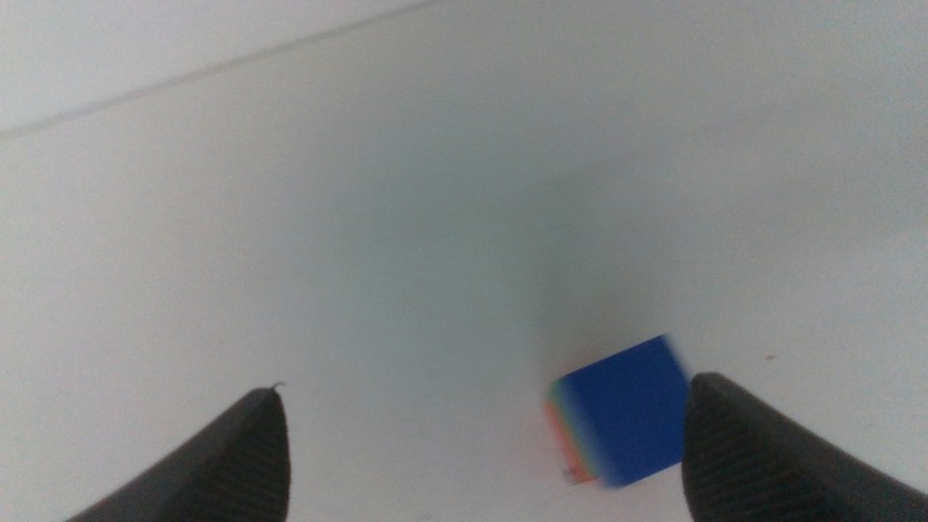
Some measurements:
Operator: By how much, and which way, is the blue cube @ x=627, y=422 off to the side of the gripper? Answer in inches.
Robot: That's 2.5 inches to the right.
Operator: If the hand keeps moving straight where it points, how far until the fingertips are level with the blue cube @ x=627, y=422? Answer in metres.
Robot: Still 0.130 metres.
